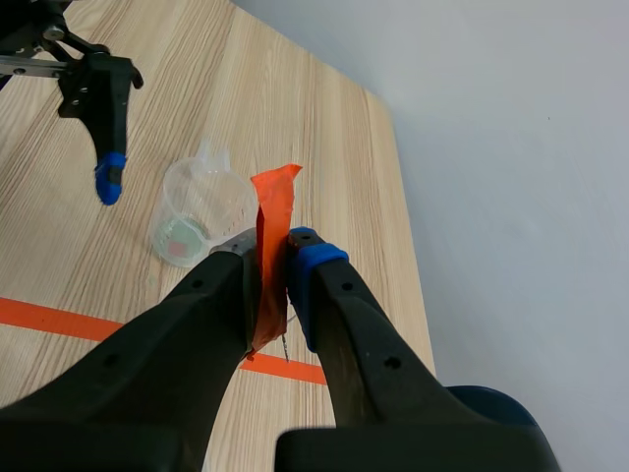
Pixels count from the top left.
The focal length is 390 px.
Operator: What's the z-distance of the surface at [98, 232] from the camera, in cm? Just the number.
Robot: 37.4
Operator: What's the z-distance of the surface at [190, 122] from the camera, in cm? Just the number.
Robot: 51.7
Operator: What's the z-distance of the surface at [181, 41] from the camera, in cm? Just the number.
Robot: 58.9
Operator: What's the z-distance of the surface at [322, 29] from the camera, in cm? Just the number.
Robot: 87.0
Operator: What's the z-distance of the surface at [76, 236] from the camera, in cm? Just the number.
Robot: 36.0
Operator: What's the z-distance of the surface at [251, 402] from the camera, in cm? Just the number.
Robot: 38.0
